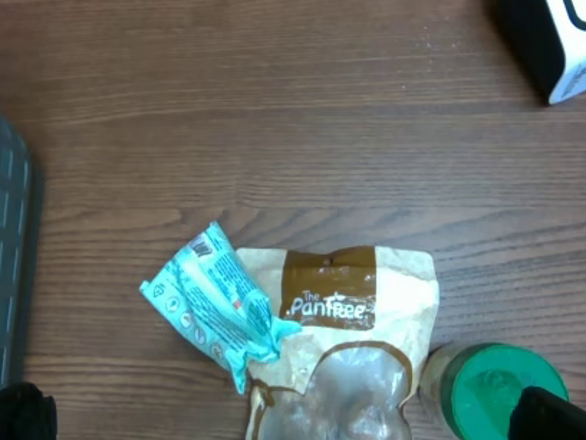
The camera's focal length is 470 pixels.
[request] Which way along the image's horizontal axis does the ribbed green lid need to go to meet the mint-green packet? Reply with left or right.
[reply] left
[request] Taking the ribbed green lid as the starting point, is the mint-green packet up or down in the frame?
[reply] up
